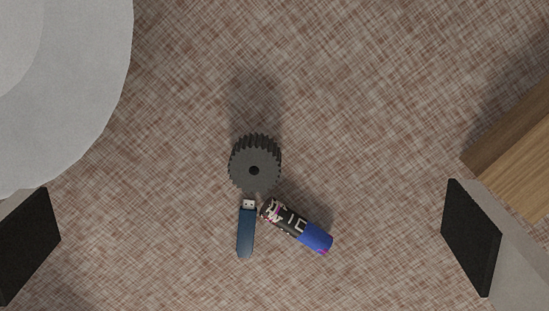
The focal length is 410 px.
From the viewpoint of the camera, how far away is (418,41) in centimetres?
22.6

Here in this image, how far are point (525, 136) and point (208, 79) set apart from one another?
175 millimetres

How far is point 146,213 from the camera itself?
27.5 centimetres

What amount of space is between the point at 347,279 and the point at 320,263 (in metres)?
0.024

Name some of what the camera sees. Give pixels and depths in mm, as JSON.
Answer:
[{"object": "block", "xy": [542, 140], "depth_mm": 218}, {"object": "plug", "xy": [246, 228], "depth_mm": 271}, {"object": "battery", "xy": [296, 225], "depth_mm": 260}, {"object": "gear", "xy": [257, 155], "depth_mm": 233}]

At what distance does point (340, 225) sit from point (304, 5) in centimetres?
14.1

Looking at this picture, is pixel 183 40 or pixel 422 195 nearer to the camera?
pixel 183 40

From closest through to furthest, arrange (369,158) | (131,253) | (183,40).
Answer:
(183,40) → (369,158) → (131,253)

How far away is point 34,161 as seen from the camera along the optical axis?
0.795 ft

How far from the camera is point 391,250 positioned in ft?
0.924

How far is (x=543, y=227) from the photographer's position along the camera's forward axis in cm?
27.1

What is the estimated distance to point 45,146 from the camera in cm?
24.0

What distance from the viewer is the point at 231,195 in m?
0.268

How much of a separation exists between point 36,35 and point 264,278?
0.678ft

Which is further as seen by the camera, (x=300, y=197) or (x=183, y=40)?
(x=300, y=197)

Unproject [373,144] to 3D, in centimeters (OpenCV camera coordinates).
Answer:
(6.1, -0.6, 25.1)

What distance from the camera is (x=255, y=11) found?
22.2 centimetres

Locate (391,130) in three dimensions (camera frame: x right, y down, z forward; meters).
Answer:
(0.070, -0.015, 0.247)
